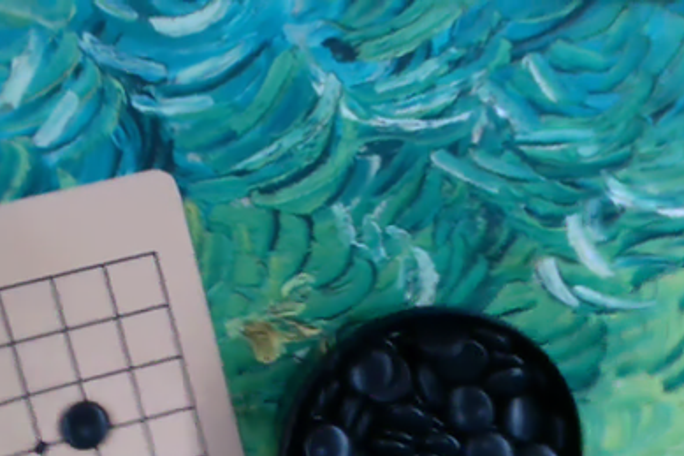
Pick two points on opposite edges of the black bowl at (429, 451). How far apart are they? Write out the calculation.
True size ≈ 12.9 cm
Edges: (284, 423), (580, 444)
Size in the image = √((580 − 284)² + (444 − 423)²) = 297 px
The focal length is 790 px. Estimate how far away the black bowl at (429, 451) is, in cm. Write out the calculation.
Distance = focal length × true size ÷ size in the image = 790 × 12.9 ÷ 297 = 34.3 cm
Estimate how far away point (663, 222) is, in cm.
38.2
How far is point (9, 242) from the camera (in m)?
0.342
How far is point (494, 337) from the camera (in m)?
0.333
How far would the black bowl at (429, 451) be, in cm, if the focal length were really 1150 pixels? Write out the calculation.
Distance = focal length × true size ÷ size in the image = 1150 × 12.9 ÷ 297 = 49.9 cm
